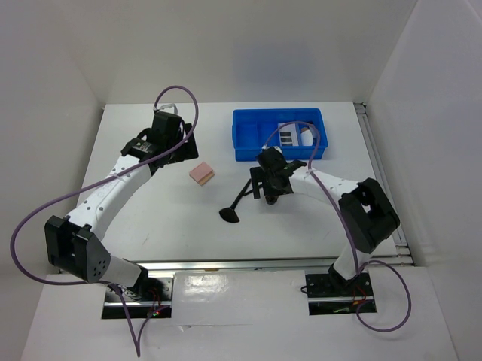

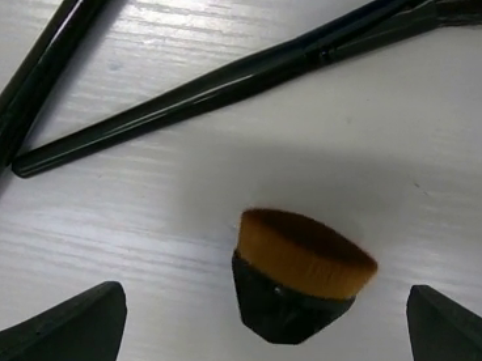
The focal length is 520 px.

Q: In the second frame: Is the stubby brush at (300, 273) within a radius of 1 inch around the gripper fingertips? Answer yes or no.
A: yes
